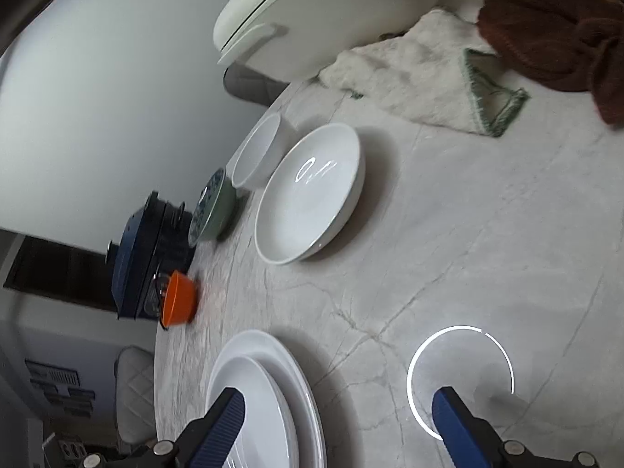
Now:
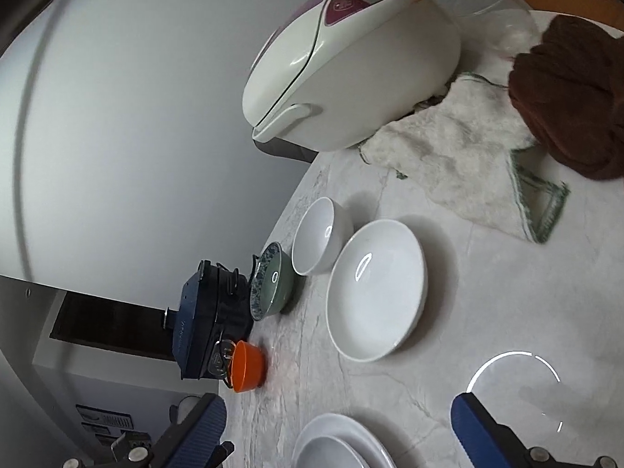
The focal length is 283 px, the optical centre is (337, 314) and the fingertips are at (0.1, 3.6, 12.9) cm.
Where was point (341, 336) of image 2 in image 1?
[267, 243]
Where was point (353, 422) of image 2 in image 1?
[270, 338]
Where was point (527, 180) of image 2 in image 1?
[482, 81]
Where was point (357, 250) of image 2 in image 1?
[297, 158]
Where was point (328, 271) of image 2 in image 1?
[265, 183]
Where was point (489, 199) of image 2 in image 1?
[438, 94]
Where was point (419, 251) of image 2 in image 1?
[358, 141]
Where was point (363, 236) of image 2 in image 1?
[305, 145]
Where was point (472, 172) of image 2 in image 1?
[425, 80]
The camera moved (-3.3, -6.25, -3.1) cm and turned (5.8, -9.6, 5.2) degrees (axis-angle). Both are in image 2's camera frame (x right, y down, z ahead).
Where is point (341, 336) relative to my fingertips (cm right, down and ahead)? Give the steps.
In image 1: (267, 243)
Lens distortion: small
With the camera's turn undone = (267, 243) rotated by (-5.8, 9.6, -5.2) degrees = (312, 279)
Shift in y = 279 - 336 = -57 px
Pixels from centre = 279 - 314 = -35 px
Depth = (focal length × move down - pixels from centre × move ahead) / shift = (283 × (-6.25) - (-35) × (-3.1)) / (-57) = (-1768.75 - 108.5) / (-57) = -1877.25 / (-57) = 32.9 cm
Right of the camera = (x - centre x) × depth / focal length = (341 - 337) × 32.9 / 283 = 0.5 cm
Down from the camera = (y - centre y) × depth / focal length = (336 - 314) × 32.9 / 283 = 2.6 cm
From the fingertips = (right, down, depth) - fingertips = (0.5, 2.6, 32.9) - (0.1, 3.6, 12.9) = (0.4, -1.0, 20.0) cm
Would closing now pinch that exact spot? no
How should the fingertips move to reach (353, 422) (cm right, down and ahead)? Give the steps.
In image 1: (270, 338)
Lens distortion: too large to triangulate
Depth by eye ≈ 27.1 cm
Right of the camera ≈ 1.6 cm
Down from the camera ≈ 10.9 cm
From the fingertips = (right, down, depth) - fingertips = (1.6, 10.9, 27.1) - (0.1, 3.6, 12.9) = (1.5, 7.3, 14.2) cm
Would closing now pinch that exact spot? no
